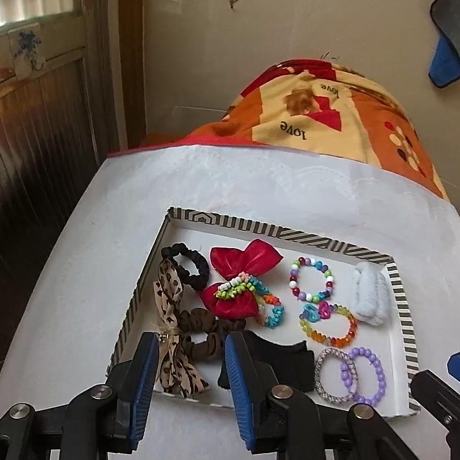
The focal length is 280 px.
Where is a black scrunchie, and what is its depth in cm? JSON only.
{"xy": [198, 281], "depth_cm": 29.5}
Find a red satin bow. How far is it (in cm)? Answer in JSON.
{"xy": [258, 259], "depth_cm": 30.8}
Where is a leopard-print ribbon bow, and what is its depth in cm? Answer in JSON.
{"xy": [179, 378], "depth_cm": 22.2}
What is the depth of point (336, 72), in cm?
47.7
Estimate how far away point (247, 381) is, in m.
0.084
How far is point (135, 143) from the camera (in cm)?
72.8
